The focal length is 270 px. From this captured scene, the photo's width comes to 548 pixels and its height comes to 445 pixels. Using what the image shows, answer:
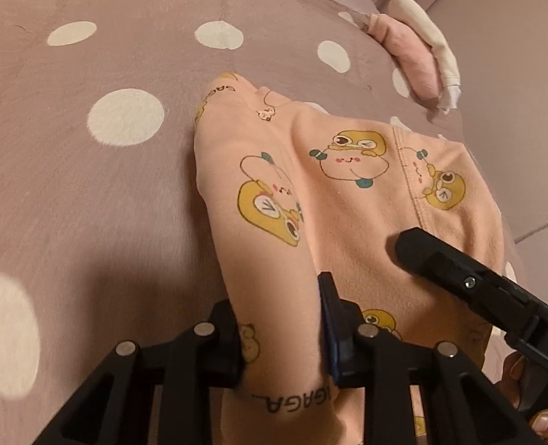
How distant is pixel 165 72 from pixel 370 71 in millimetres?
362

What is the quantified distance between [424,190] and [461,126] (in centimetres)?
68.4

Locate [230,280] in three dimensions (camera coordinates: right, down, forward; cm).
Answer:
(-1.5, 2.0, 8.8)

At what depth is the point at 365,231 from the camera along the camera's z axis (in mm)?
131

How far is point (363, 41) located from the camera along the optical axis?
15.79 inches

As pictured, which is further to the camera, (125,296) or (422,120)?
(422,120)

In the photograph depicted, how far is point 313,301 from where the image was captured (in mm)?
87

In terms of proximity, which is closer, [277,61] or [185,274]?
[185,274]

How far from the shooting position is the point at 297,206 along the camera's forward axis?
0.380ft

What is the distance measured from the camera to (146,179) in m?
0.160

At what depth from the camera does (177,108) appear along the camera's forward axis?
199 mm

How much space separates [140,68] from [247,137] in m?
0.189

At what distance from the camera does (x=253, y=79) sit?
0.882 feet

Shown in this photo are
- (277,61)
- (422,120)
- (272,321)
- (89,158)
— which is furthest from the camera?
(422,120)

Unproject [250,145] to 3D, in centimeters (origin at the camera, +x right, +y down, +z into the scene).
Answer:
(-1.1, -3.5, 11.5)

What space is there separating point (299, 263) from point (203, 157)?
0.209 feet

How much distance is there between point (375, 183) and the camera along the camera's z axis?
0.141 meters

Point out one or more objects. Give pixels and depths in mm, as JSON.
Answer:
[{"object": "dotted bedspread", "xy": [74, 173], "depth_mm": 136}, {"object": "peach garment", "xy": [350, 189], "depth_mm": 138}]
